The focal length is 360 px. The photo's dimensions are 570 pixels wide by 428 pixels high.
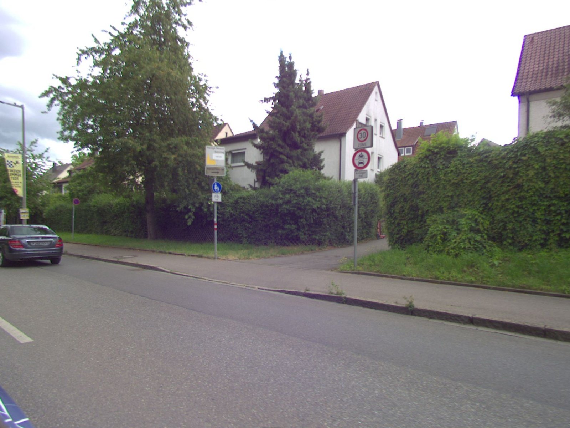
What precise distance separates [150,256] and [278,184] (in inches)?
264

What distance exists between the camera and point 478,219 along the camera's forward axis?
9.89 m

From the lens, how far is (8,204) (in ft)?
109

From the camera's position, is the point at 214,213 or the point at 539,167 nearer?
the point at 539,167

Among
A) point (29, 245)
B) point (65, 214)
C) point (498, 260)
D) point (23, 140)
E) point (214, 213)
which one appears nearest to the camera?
point (498, 260)

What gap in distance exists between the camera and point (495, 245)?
9436mm

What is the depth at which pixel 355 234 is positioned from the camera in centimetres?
1929

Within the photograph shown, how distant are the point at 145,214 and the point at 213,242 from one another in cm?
730

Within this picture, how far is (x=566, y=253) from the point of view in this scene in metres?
8.42

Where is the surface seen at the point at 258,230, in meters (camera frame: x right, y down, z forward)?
(-1.25, 0.78, 16.95)

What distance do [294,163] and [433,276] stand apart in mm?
11024

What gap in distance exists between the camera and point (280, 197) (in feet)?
53.0

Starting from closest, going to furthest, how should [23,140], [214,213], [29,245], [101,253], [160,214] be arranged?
1. [29,245]
2. [101,253]
3. [214,213]
4. [160,214]
5. [23,140]

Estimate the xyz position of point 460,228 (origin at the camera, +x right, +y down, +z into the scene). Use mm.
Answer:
(4773, 387, 9838)

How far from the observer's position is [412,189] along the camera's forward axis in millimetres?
12083

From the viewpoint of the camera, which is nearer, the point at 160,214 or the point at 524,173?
the point at 524,173

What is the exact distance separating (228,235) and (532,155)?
12.9 meters

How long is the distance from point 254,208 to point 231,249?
232 cm

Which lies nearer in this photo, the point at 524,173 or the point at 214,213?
the point at 524,173

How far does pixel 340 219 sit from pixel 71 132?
1408 centimetres

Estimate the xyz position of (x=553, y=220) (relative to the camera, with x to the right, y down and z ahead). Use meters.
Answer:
(6.51, 0.16, 8.83)

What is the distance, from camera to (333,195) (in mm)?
16905

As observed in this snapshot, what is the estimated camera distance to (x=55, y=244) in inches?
441
